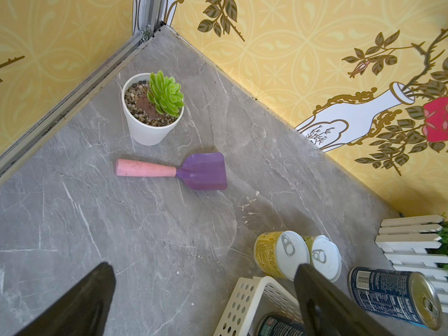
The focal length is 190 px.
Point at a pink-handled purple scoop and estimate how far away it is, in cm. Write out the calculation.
Pixel: (203, 173)
Edge pixels: (115, 174), (225, 170)
Size in pixels = √((225 − 115)² + (174 − 170)²) = 110 px
True size ≈ 19.8 cm
Depth = focal length × true size / size in pixels = 190 × 19.8 / 110 = 34.2 cm
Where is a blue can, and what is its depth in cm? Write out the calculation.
Pixel: (398, 295)
Edge pixels: (389, 317), (402, 271)
Size in pixels = √((402 − 389)² + (317 − 271)²) = 48 px
True size ≈ 8.8 cm
Depth = focal length × true size / size in pixels = 190 × 8.8 / 48 = 34.8 cm
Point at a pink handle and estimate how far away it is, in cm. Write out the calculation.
Pixel: (126, 168)
Edge pixels: (114, 167), (176, 170)
Size in pixels = √((176 − 114)² + (170 − 167)²) = 62 px
True size ≈ 10.1 cm
Depth = focal length × true size / size in pixels = 190 × 10.1 / 62 = 31.0 cm
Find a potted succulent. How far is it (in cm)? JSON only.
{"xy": [144, 114], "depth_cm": 28.8}
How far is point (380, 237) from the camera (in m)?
0.515
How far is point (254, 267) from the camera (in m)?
0.363
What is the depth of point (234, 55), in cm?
47.6
